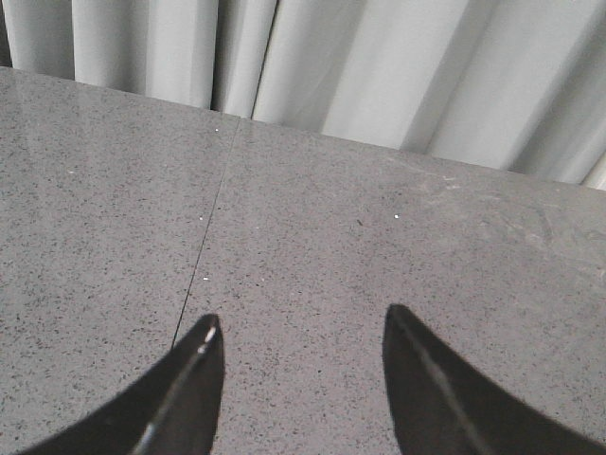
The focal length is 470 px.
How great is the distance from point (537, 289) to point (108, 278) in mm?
442

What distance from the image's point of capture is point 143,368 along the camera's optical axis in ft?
1.152

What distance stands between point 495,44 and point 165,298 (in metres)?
0.545

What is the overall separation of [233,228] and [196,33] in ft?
0.886

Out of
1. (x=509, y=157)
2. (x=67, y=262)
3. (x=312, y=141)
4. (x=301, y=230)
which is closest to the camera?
(x=67, y=262)

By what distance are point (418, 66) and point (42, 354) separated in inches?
21.18

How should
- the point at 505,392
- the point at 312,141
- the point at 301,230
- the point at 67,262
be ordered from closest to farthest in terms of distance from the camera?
the point at 505,392
the point at 67,262
the point at 301,230
the point at 312,141

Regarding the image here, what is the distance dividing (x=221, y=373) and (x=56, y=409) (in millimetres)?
285

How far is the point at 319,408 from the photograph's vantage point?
1.171ft

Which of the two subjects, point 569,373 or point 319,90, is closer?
point 569,373

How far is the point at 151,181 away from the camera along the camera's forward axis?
517 mm

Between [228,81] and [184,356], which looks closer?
[184,356]

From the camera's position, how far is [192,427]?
2.98 inches

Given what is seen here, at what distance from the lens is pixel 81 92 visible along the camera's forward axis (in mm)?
623

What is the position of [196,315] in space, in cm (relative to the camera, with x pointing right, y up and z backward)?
(-8.8, -8.4, -39.6)

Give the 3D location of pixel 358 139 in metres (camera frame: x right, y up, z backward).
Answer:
(0.089, 0.117, -0.717)

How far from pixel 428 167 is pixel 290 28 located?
27.1cm

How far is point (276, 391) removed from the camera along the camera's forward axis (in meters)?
0.360

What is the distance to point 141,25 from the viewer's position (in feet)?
2.034

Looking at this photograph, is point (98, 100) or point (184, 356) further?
point (98, 100)

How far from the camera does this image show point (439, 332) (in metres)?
0.441

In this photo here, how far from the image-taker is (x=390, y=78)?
64.9 centimetres

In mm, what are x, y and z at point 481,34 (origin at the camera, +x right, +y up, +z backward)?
(246, 246, -637)
